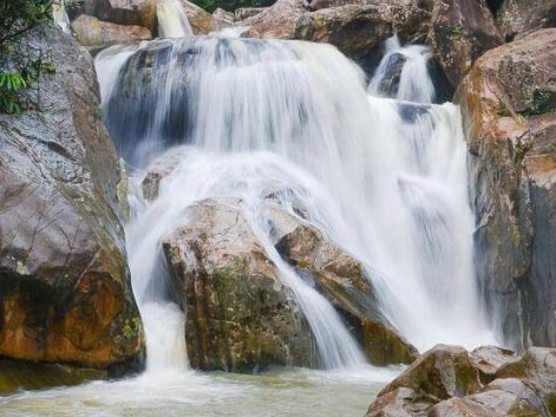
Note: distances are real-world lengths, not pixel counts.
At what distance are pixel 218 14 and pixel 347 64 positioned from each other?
25.1 ft

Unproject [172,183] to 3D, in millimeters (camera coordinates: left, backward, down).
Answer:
(1807, -14866, -425)

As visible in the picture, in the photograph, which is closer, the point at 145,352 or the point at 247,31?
the point at 145,352

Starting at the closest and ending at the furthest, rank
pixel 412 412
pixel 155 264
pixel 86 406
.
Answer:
pixel 412 412 < pixel 86 406 < pixel 155 264

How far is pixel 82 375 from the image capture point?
1022 cm

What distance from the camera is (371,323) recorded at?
39.7 ft

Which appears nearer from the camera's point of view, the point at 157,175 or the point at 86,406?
the point at 86,406

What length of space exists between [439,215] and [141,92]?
636cm

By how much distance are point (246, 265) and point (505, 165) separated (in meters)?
6.04

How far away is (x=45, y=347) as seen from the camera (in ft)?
32.8

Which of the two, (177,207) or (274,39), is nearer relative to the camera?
(177,207)

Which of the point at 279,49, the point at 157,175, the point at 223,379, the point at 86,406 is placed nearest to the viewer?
the point at 86,406

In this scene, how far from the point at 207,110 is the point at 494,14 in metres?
8.44

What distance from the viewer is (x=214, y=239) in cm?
1218

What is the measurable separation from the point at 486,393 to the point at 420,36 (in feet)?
50.8

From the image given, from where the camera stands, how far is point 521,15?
65.5 ft

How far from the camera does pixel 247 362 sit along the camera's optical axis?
37.0 feet

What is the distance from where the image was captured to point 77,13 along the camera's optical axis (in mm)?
22444

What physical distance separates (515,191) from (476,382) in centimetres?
887

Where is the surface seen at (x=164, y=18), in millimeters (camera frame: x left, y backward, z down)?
(2995, -22927, -5032)

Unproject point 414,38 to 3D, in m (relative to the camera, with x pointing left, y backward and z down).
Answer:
(-3.24, -20.24, -4.02)

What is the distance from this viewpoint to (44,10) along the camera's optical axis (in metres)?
11.7

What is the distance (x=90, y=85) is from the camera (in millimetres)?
13105
